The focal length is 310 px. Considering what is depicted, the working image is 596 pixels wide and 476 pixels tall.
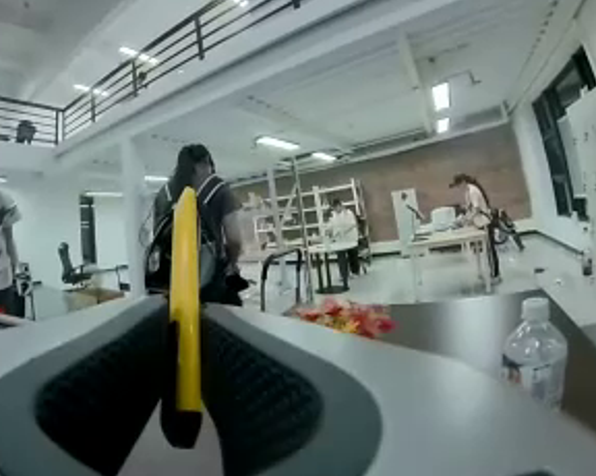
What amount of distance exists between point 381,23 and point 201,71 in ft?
5.802

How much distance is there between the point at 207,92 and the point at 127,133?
140.0cm

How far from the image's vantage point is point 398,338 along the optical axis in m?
0.801

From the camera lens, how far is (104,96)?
3908 millimetres

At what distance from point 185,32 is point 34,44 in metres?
4.432

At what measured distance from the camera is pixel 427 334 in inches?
31.59

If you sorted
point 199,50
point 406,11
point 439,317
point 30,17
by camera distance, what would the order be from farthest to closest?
point 30,17, point 199,50, point 406,11, point 439,317

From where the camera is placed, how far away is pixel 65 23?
3.854 m

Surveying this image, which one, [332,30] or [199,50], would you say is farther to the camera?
[199,50]

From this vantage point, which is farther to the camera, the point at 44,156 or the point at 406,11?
the point at 44,156

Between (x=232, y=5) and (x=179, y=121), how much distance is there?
148.3 centimetres

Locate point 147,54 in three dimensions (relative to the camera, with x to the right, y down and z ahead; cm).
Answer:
(-194.0, -244.9, 338.5)

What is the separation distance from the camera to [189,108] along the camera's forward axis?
9.679 feet

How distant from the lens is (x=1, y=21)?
3190 millimetres

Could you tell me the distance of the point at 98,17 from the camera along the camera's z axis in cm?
362.2

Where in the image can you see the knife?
[185, 294]

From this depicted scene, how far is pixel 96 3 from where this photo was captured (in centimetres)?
348.6

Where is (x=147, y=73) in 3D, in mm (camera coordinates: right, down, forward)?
(-1889, -2118, 3355)
